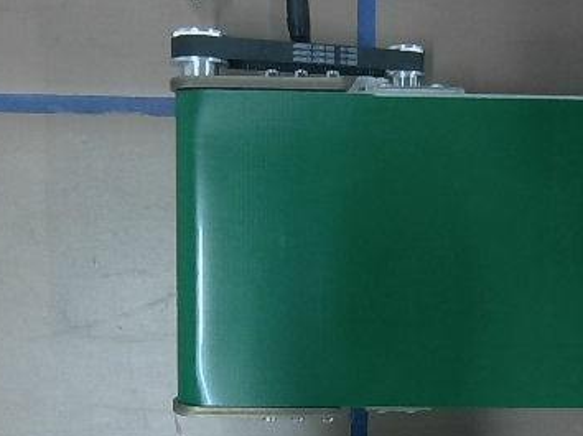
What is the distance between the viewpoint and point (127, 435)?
438mm

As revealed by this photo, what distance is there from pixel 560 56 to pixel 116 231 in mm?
267

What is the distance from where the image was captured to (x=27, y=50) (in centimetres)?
43.3

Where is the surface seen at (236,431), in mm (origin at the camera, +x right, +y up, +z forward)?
(-32, -125, 437)

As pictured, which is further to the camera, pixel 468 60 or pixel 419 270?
pixel 468 60

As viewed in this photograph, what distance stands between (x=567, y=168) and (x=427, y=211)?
0.069m

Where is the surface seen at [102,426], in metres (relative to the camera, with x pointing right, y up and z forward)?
(-0.109, -0.121, 0.438)

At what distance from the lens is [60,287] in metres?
0.436

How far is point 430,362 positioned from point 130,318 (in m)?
0.176

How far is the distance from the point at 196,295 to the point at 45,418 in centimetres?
14.6

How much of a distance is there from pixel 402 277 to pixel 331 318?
39mm

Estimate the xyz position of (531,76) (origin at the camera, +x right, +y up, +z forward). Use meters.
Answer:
(0.133, 0.079, 0.429)

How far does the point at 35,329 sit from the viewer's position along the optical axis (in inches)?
17.20

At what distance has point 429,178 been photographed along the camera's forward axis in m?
0.361

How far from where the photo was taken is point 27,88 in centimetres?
43.3

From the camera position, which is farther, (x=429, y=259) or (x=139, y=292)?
(x=139, y=292)

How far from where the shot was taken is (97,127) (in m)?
0.433

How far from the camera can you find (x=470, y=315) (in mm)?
361

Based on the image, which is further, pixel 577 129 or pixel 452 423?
pixel 452 423

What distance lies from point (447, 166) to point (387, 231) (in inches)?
1.61

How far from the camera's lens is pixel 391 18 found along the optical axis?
0.429m
